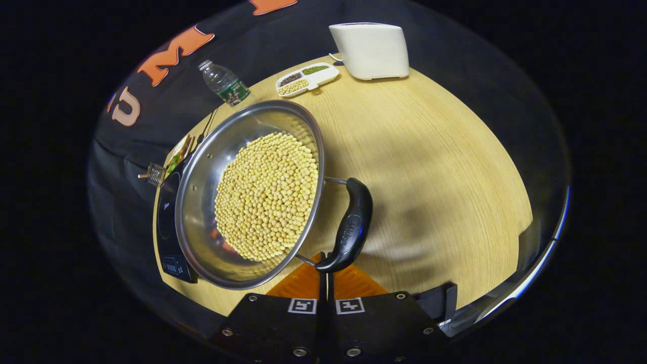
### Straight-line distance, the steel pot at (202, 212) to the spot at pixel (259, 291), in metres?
0.172m

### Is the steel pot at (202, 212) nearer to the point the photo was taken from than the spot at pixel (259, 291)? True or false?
false

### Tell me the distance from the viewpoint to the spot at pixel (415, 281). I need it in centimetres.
12.8cm

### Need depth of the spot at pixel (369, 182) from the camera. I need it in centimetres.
17.8cm

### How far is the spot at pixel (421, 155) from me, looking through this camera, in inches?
6.5in

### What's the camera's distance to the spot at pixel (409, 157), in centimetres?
17.1cm

